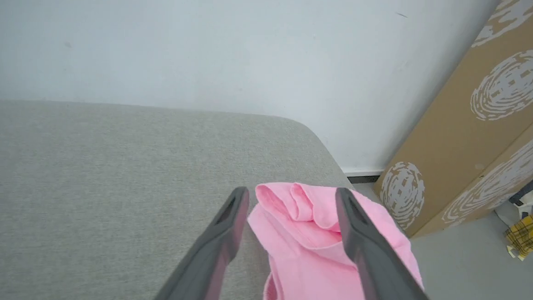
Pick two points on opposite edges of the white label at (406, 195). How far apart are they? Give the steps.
Physical size ≈ 18.0 cm
Endpoints: (388, 170), (419, 212)
Size in the image = sqrt((419 - 388)^2 + (212 - 170)^2) = 52 px
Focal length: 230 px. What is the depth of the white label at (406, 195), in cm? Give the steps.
Distance from the camera = focal length * physical size / size in the image = 230 * 18.0 / 52 = 79.6 cm
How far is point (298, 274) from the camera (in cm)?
16.7
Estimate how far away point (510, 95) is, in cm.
49.7
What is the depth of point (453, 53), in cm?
64.7
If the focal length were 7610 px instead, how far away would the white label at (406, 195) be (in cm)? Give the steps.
Distance from the camera = focal length * physical size / size in the image = 7610 * 18.0 / 52 = 2634.2 cm
